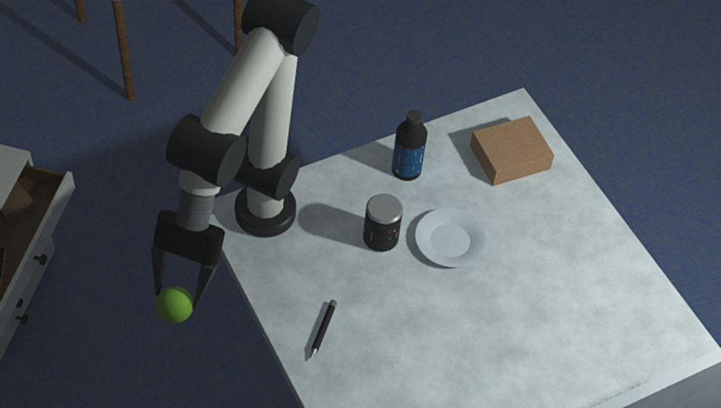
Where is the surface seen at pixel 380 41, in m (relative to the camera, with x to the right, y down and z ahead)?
(0.066, -0.536, 3.949)

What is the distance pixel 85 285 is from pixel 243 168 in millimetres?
1168

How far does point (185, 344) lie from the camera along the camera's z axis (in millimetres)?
3243

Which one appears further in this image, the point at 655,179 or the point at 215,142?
the point at 655,179

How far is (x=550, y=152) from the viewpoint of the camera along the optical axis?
2.578 metres

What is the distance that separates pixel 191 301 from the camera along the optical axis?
222.8cm

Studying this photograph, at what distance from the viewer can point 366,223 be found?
7.924 feet

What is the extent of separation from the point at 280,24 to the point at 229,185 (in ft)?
5.068

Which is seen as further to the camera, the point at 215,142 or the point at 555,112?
the point at 555,112

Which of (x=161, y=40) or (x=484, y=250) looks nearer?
(x=484, y=250)

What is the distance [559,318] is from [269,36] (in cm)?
82.3

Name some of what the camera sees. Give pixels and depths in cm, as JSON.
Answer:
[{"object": "plate", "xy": [451, 237], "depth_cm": 248.9}, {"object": "marker", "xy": [323, 327], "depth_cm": 233.2}]

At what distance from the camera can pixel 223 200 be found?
251.5cm

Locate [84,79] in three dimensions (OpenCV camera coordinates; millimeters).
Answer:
(-869, -392, 3775)

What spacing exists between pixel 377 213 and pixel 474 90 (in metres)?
1.549

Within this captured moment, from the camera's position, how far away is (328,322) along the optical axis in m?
2.344

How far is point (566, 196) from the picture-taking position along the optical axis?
2575 mm

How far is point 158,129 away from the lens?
367.4cm
